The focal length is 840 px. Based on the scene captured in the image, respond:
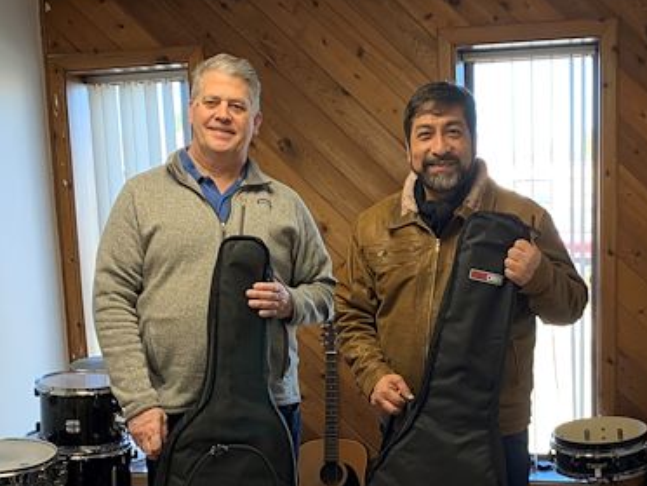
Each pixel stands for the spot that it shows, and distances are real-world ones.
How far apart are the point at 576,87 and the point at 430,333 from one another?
1.64 m

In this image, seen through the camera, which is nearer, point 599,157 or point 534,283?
point 534,283

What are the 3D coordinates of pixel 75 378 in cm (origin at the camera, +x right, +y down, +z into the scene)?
(-82, 45, 287)

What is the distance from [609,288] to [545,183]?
46 cm

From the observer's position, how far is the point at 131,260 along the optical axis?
1.83 m

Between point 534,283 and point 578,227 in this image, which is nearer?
point 534,283

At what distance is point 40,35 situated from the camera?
136 inches

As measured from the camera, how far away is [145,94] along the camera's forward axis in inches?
137

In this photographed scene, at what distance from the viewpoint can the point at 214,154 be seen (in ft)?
6.08

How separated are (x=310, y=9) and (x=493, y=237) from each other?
1.81 meters

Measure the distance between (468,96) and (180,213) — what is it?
0.66 m

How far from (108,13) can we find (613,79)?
1917 millimetres

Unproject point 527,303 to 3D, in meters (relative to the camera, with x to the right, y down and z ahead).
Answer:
(0.42, 0.12, 1.67)

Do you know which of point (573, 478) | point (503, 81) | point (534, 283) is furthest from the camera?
point (503, 81)

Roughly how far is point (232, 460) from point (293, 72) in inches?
71.6

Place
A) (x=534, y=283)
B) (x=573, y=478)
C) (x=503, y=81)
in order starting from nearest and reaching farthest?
(x=534, y=283), (x=573, y=478), (x=503, y=81)

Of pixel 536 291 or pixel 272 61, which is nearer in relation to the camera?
pixel 536 291

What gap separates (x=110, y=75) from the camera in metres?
3.52

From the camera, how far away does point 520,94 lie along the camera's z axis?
3063mm

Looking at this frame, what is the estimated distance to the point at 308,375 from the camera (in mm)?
3230

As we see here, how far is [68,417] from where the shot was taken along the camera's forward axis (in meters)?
2.75

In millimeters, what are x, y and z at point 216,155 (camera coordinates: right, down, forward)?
(-226, -186, 1859)

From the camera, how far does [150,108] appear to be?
3.48 metres
